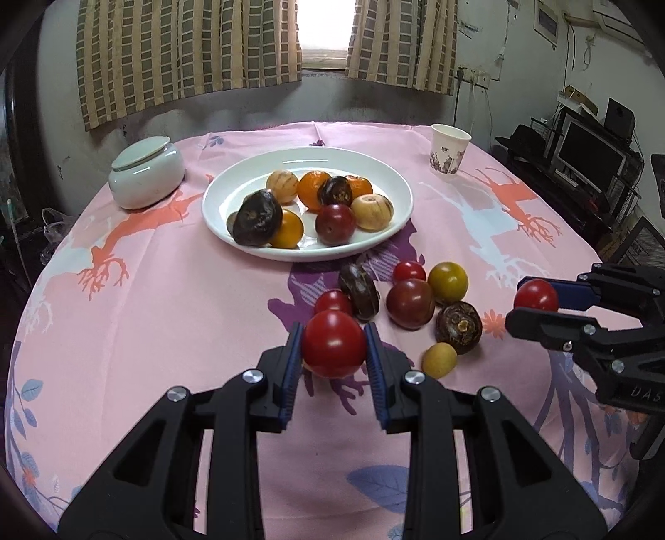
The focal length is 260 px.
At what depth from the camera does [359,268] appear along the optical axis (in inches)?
7.65

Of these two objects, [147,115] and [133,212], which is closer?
[133,212]

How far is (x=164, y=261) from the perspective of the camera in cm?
23.4

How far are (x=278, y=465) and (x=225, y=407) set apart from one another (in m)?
0.106

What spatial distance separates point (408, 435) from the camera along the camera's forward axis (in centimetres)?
13.9

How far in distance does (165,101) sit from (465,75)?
129.2 centimetres

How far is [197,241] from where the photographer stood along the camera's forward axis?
25.8 cm

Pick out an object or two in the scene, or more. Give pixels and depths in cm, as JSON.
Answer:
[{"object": "paper cup", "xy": [449, 150], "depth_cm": 36.1}, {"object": "lidded jar", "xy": [146, 173], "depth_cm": 27.8}, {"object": "red tomato", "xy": [333, 344], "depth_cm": 10.3}, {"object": "white plate", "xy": [387, 183], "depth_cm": 33.5}]

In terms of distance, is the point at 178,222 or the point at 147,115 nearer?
the point at 178,222

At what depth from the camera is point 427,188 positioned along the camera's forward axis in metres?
0.365

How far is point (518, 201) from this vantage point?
0.350 metres

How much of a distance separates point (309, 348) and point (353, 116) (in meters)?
1.065

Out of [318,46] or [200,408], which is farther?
[318,46]

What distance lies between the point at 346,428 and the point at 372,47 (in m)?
1.032

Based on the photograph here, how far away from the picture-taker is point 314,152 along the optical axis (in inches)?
14.94

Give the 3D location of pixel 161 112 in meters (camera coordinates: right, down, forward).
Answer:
(-0.674, -0.597, 0.709)

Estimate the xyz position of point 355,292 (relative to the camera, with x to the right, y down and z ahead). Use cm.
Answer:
(1.6, 2.1, 18.4)

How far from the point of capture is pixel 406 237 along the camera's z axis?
28.1 centimetres
